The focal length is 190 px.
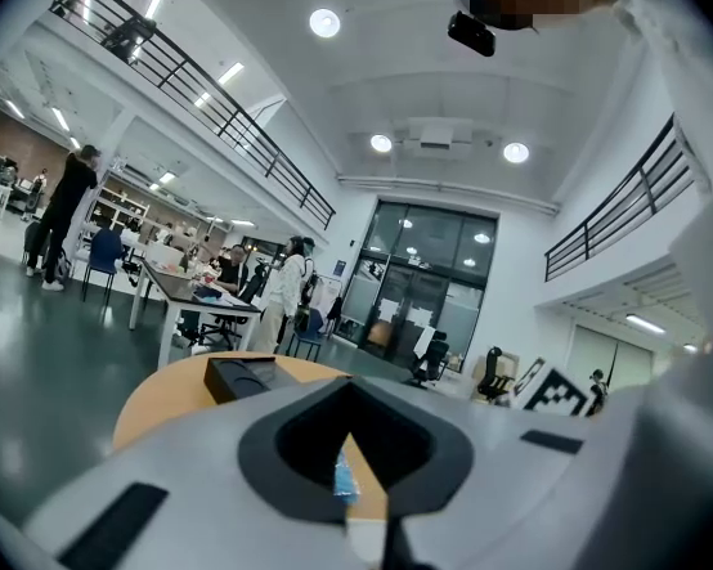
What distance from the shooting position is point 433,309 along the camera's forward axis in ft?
14.466

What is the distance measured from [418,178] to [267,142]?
385.7cm

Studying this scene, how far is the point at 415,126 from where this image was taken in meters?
3.380

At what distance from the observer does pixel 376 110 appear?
3618 millimetres

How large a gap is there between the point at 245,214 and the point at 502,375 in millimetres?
6580

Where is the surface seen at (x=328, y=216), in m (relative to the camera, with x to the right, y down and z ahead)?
(-0.823, -2.043, 5.569)

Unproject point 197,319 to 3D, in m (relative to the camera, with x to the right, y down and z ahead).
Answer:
(-1.798, 0.402, 1.815)

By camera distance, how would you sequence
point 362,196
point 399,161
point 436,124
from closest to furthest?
point 436,124 → point 399,161 → point 362,196

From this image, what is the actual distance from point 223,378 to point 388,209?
226.41 inches

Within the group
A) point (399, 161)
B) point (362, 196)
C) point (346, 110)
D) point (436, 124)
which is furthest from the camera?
point (362, 196)

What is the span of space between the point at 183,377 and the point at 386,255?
4.989m

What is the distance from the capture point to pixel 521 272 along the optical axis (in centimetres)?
360.4

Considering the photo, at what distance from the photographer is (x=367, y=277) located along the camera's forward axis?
203.24 inches

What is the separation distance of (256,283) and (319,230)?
3.064m

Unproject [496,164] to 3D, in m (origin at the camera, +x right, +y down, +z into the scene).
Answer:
(3.317, -2.845, 3.577)

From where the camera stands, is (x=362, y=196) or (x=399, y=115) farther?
(x=362, y=196)

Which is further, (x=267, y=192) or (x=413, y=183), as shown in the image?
(x=413, y=183)

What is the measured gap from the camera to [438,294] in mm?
4449

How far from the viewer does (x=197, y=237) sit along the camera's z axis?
286.2cm

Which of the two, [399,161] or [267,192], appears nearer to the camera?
[267,192]

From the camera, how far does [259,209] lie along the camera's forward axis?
143.25 inches

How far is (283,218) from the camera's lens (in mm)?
3884

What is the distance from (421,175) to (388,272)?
9.182ft
